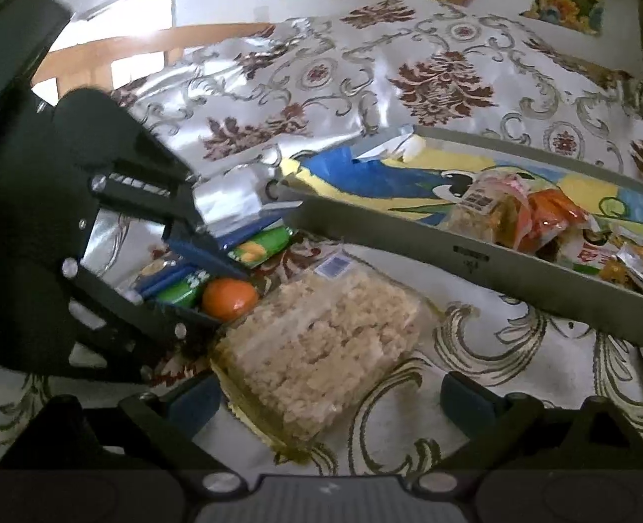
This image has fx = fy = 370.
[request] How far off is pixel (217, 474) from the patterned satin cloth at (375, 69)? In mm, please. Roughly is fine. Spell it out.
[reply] Five hundred ninety-two millimetres.
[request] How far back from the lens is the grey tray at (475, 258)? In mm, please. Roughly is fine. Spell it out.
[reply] Two hundred seven millimetres.
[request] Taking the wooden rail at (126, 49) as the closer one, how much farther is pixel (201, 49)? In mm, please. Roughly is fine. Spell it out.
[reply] One hundred eighteen millimetres.
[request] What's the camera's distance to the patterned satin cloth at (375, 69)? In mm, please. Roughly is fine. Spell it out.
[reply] Five hundred twenty-seven millimetres.
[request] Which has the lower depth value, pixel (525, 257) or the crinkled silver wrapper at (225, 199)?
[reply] Pixel (525, 257).
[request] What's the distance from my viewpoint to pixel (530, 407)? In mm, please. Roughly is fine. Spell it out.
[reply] Seventy-seven millimetres.
